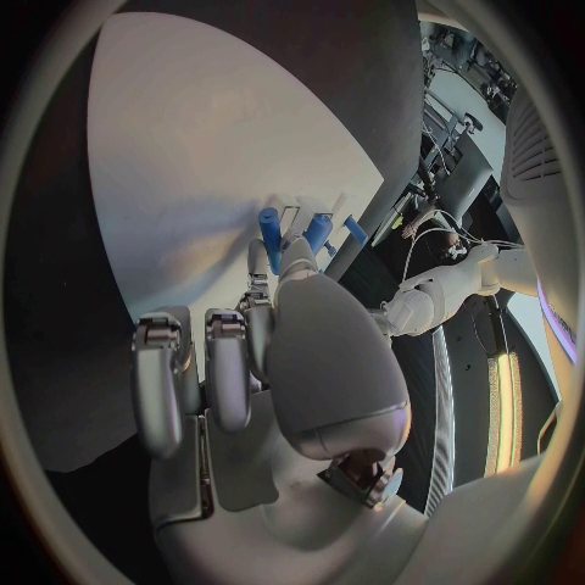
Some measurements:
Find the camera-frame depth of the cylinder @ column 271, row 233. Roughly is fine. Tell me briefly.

That's 112 millimeters.

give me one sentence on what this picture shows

A wrist camera view of a grey robot hand reaching toward some small blue cylindrical objects on a pale surface, with another robot arm and cluttered equipment in the background.

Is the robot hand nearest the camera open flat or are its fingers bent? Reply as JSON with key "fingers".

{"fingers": "bent"}

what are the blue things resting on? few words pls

A pale, smooth flat surface

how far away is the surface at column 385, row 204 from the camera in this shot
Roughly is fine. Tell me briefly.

It's about 434 millimeters away.

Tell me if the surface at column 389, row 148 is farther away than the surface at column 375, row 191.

No

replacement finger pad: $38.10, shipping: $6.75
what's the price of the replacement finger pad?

$38.10

